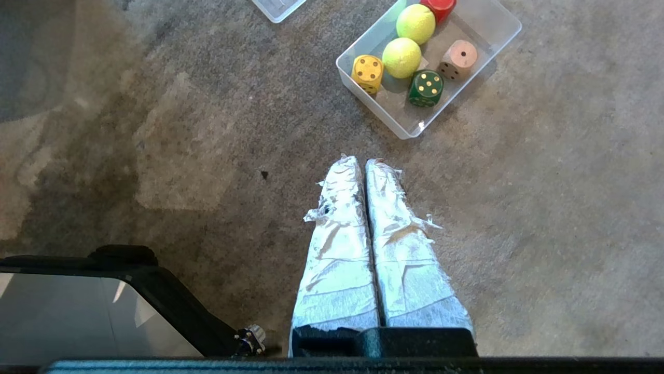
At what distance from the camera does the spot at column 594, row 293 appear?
Around 23.3 in

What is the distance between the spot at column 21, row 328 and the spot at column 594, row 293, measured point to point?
Around 33.7 in

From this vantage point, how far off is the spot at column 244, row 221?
Around 23.3 in

